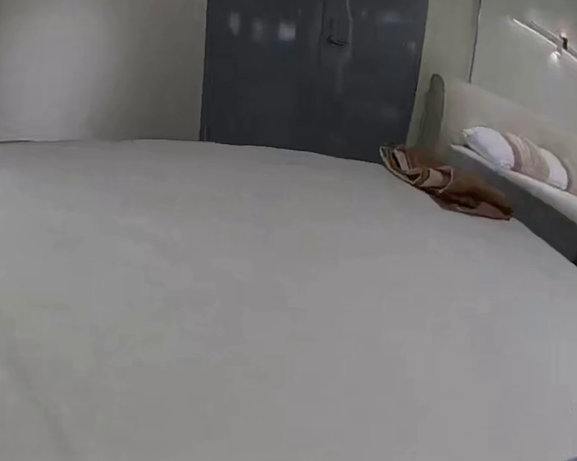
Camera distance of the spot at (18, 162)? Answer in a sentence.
The estimated depth of the spot at (18, 162) from the camera is 31 inches.
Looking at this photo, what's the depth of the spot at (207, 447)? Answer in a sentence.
Looking through the camera, the spot at (207, 447) is about 10 inches away.
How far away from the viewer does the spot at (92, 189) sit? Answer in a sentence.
The camera sees the spot at (92, 189) at a depth of 26 inches.
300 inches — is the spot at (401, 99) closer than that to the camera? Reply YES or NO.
YES.
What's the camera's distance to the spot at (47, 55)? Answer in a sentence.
The distance between the lens and the spot at (47, 55) is 84 inches.
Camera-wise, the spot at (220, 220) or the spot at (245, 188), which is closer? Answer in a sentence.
In this photo, of the spot at (220, 220) and the spot at (245, 188), the one closer to the camera is the spot at (220, 220).
